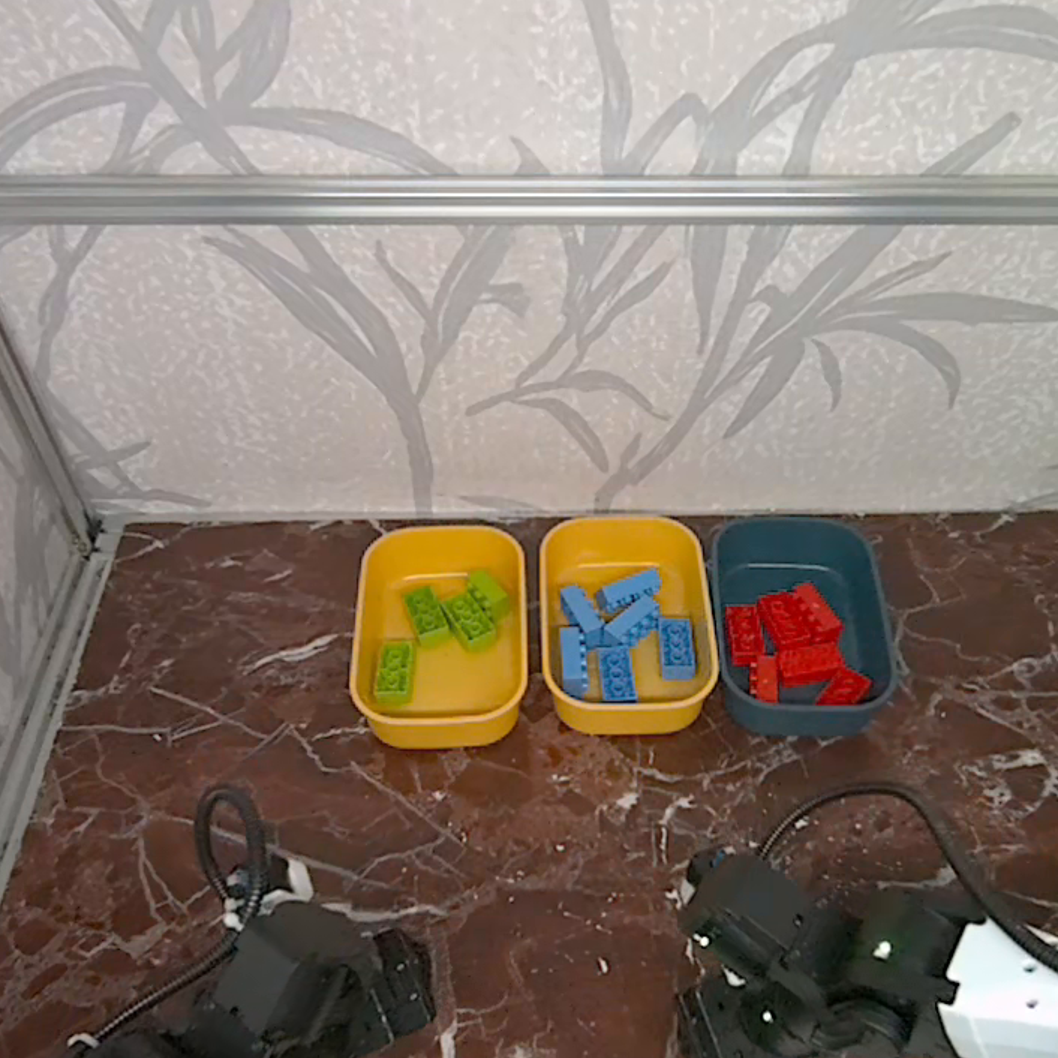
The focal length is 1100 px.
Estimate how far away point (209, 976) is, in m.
0.609
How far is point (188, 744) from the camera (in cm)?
105.1
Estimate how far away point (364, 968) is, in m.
0.621
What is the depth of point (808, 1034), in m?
0.653
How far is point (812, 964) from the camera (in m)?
0.618
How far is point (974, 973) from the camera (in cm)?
54.8
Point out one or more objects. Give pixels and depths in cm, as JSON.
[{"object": "teal plastic bin", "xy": [856, 588], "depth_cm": 113.7}]
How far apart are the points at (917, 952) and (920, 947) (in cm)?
0.3
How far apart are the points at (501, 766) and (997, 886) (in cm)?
45.1
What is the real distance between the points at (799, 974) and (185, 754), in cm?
65.2
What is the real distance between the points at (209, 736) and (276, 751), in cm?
6.9
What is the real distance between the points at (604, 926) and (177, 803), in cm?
40.6
